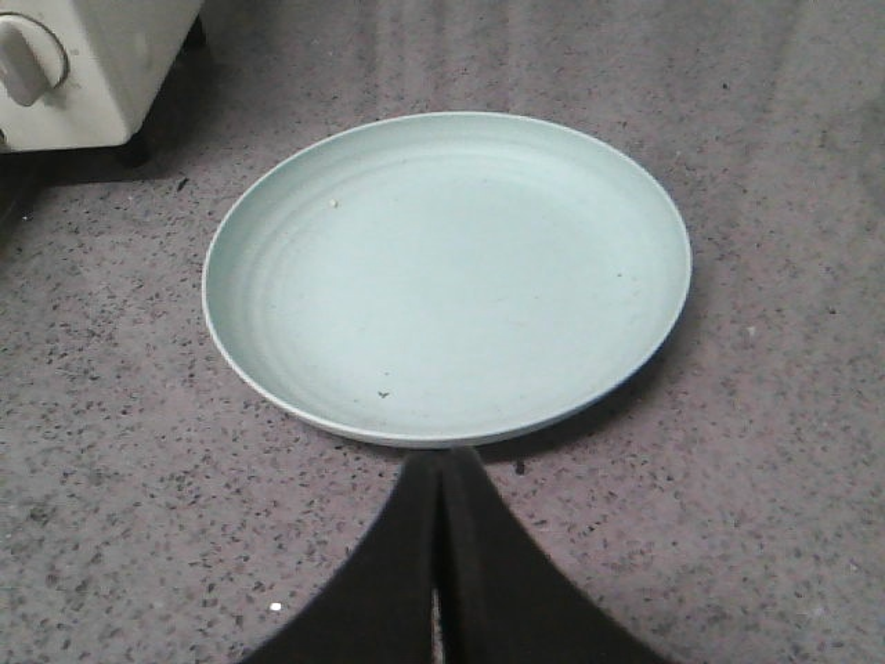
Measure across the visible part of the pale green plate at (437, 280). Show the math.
Actual size ≈ 19.4 cm
Edges: (203, 279), (689, 279)
Size in the image = 689 - 203 = 486 px
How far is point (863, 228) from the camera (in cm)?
31.5
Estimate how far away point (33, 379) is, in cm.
28.2
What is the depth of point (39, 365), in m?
0.286
